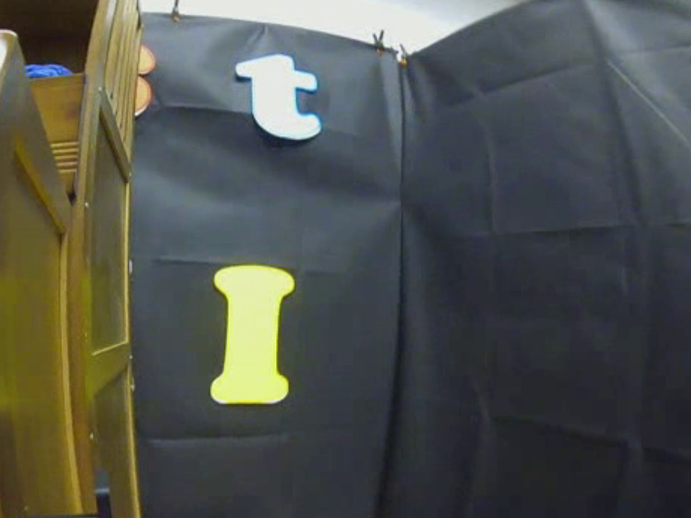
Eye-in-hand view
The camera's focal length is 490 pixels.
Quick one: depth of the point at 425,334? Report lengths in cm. 112 cm
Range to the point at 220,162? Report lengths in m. 1.07 m
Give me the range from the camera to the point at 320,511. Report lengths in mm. 1028 mm
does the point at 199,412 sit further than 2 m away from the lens Nope
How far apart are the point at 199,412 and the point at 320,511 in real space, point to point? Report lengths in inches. 17 in
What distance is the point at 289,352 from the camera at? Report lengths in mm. 1062 mm
